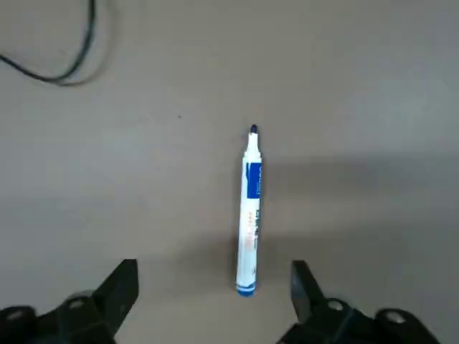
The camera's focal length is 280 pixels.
Say whether the arm needs to shift left or right to align with the marker. Answer: Right.
